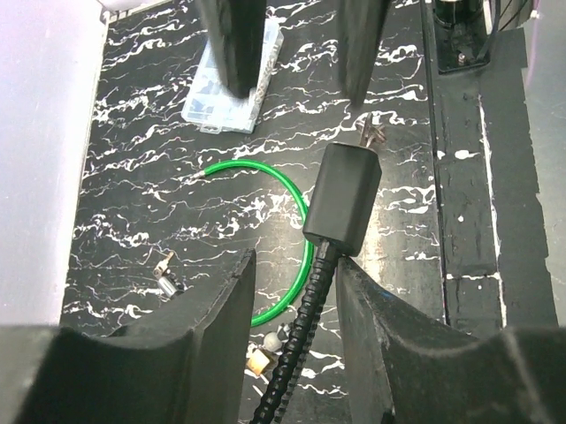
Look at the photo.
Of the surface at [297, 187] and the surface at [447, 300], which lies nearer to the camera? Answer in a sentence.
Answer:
That would be the surface at [447, 300].
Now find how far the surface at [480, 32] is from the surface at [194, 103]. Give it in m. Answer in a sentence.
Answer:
I get 0.475 m.
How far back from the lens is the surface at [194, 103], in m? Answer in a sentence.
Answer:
The camera is 0.692 m from the surface at [194, 103].
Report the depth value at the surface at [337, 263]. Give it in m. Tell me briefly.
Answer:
0.128 m, roughly.
